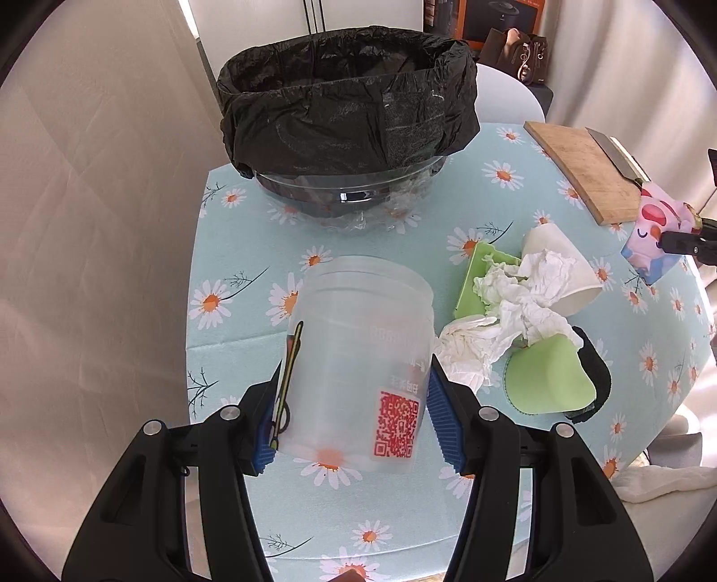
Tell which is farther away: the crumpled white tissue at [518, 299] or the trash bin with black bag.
The crumpled white tissue, by depth.

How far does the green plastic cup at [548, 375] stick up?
I'd say 8.3 cm.

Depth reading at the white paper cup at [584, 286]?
Around 18.2 cm.

